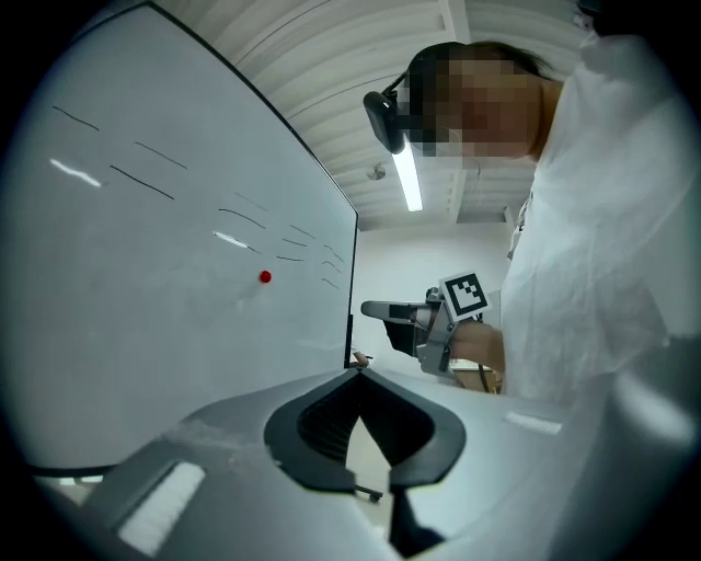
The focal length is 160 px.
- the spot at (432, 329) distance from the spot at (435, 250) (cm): 276
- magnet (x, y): (264, 276)
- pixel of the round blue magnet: round blue magnet not found
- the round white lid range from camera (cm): not in the image
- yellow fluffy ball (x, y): can't see any yellow fluffy ball
